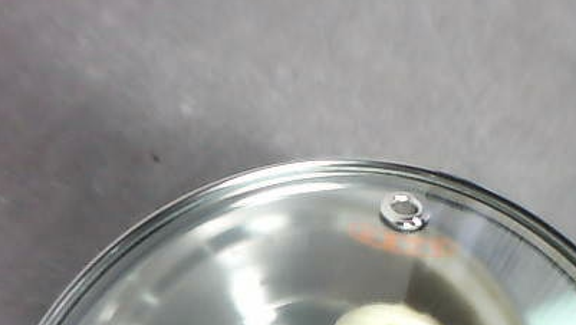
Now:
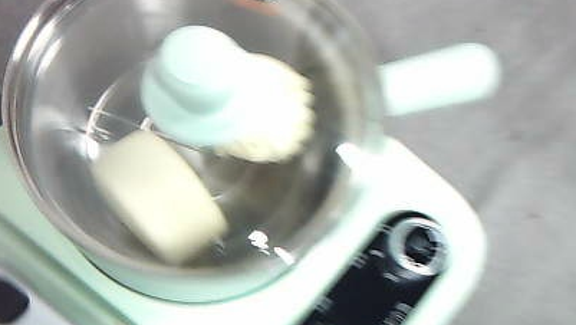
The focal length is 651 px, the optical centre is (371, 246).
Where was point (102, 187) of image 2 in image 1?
out of view
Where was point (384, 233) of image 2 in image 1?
out of view
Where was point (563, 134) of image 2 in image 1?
out of view
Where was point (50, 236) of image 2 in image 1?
out of view
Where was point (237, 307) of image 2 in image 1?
out of view
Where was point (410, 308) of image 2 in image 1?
out of view
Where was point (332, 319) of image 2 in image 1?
out of view
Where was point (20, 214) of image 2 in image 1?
out of view
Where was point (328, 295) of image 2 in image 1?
out of view
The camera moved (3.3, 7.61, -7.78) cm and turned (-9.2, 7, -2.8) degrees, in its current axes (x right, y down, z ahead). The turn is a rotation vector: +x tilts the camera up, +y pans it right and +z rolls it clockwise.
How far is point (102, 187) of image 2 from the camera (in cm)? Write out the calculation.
Same point in image 1: out of view, so can't triangulate
Depth by eye: about 29.2 cm
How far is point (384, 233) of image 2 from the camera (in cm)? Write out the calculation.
Same point in image 1: out of view, so can't triangulate
Depth by eye: about 38.5 cm
